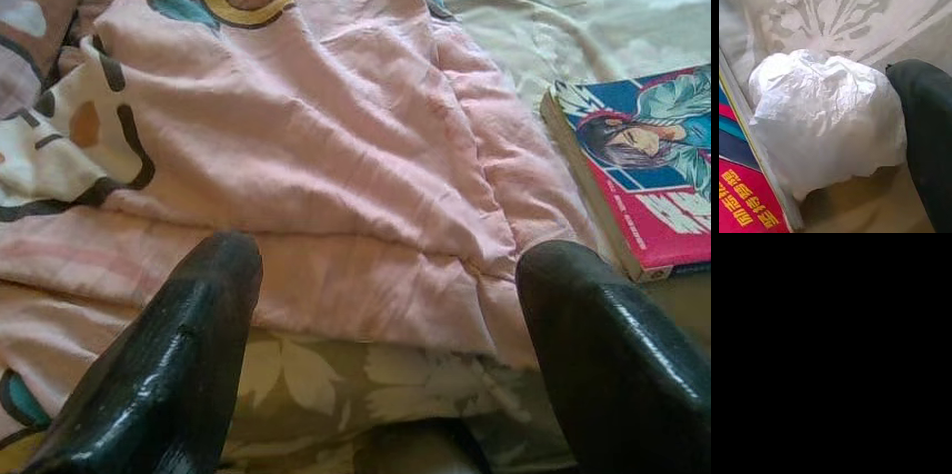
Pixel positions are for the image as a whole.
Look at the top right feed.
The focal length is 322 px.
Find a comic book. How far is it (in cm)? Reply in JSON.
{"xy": [725, 147], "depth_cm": 11.7}
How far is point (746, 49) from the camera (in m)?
0.125
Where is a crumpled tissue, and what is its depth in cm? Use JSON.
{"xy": [825, 119], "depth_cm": 8.5}
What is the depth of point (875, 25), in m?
0.106
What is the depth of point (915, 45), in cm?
10.0
